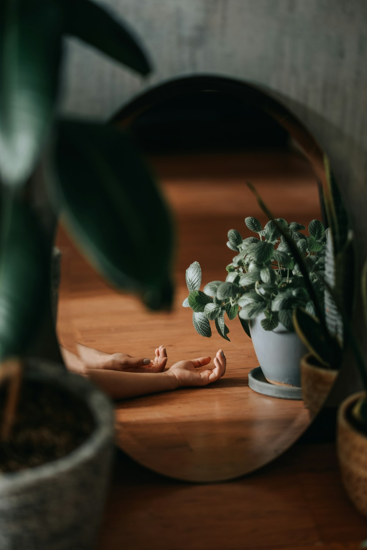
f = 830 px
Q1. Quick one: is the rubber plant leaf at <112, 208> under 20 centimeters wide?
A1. Yes

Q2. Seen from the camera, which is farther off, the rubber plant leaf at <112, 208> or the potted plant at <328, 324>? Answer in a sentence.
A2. I'd go with the potted plant.

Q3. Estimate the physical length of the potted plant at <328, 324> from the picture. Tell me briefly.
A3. Roughly 33.8 centimeters.

